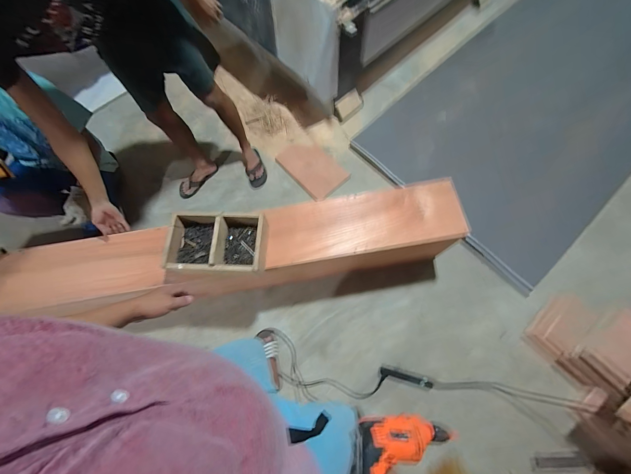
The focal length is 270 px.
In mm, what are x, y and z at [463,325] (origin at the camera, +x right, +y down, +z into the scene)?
(717, 429, 1303)

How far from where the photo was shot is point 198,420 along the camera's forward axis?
24.0 cm

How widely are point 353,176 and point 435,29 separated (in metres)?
1.595

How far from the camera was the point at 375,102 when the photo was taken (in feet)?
5.758

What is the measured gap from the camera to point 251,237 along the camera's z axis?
1.034 m

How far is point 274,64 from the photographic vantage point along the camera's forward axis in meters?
1.660

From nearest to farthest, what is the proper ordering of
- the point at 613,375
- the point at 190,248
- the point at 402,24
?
the point at 190,248 < the point at 613,375 < the point at 402,24

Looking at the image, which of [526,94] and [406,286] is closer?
[406,286]

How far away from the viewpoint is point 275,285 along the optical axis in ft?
4.557

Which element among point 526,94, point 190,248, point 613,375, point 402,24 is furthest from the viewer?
point 526,94

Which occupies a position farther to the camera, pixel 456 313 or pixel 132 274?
pixel 456 313

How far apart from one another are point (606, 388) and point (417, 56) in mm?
2347

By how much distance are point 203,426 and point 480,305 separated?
145.0 cm

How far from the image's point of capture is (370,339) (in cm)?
129.1

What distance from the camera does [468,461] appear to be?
116.2 cm

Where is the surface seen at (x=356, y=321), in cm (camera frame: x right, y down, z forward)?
(19.9, 41.1, 132.2)

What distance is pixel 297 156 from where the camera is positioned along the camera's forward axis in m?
1.674

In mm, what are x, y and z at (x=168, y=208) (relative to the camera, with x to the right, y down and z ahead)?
(-882, -171, 1613)

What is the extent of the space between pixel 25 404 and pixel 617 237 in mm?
2236

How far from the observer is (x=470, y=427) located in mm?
1211

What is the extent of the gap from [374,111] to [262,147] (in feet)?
2.490

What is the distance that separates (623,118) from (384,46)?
58.05 inches

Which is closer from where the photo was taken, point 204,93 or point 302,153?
point 204,93
